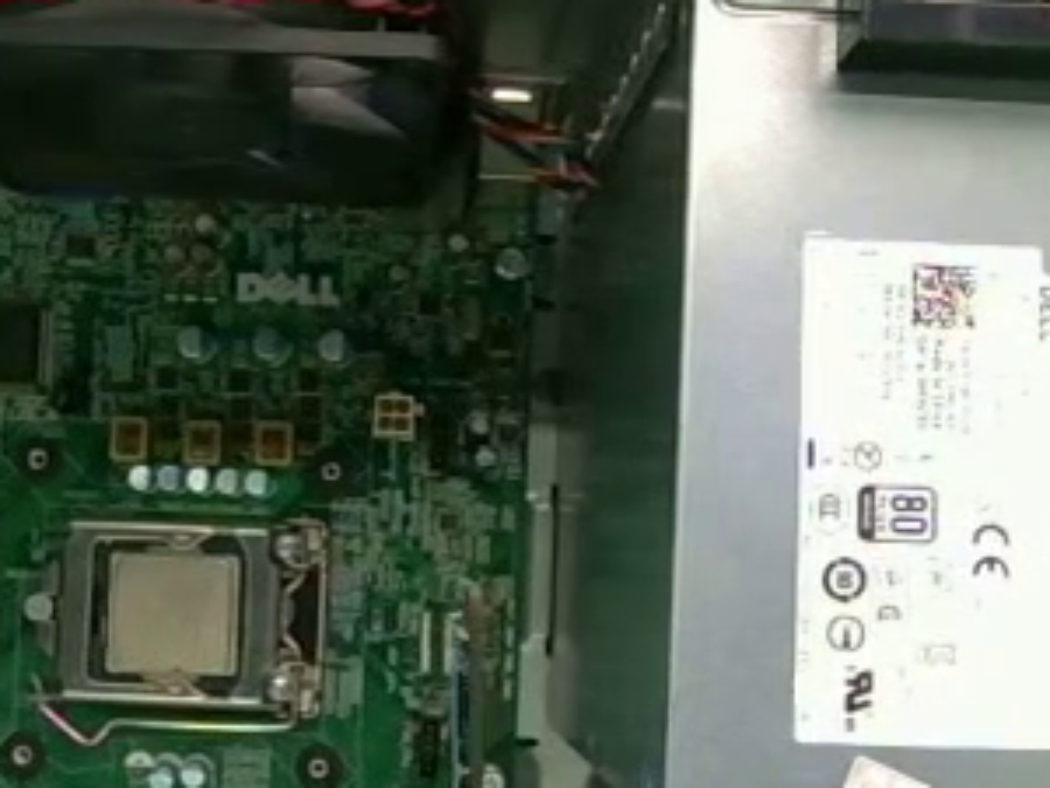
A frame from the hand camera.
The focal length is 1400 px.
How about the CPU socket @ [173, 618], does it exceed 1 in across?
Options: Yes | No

Yes

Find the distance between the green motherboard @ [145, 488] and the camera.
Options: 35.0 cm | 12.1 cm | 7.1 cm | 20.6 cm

35.0 cm

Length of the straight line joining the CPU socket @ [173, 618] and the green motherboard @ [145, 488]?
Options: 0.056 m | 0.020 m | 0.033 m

0.033 m

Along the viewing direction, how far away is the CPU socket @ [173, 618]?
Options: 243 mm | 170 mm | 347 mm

347 mm

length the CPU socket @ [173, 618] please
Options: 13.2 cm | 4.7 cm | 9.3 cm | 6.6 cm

6.6 cm

